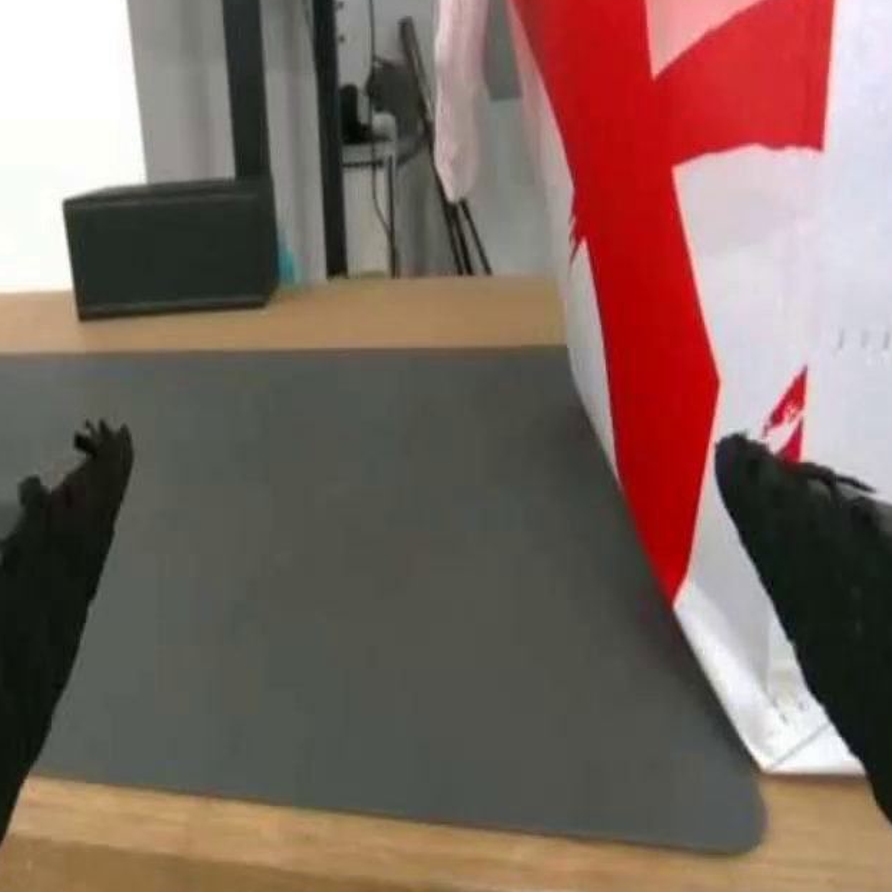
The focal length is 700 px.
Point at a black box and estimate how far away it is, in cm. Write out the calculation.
Pixel: (168, 245)
Endpoints: (70, 255), (276, 239)
Apparent span = √((276 - 70)² + (255 - 239)²) = 207 px
Actual span ≈ 21.3 cm
Distance = focal length × actual span / apparent span = 700 × 21.3 / 207 = 72.0 cm
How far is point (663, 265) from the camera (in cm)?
21.4
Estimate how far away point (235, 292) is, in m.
0.731
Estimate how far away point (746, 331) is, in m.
0.195
